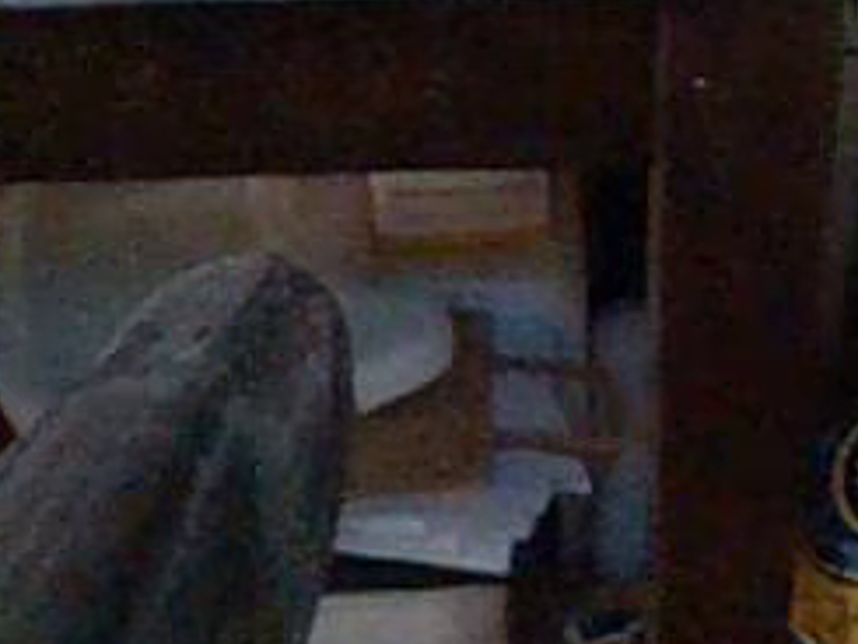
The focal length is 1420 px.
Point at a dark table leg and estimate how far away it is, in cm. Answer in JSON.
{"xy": [747, 61], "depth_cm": 46.2}
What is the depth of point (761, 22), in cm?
45.4
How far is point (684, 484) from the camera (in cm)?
57.1
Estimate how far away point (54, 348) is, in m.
0.897
